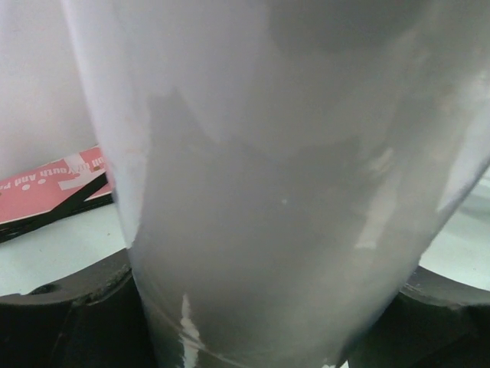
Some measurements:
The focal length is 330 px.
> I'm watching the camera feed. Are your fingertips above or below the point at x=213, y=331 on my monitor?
Above
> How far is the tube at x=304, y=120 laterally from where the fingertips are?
Right: 0.008 m
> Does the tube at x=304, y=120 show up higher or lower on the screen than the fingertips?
Higher
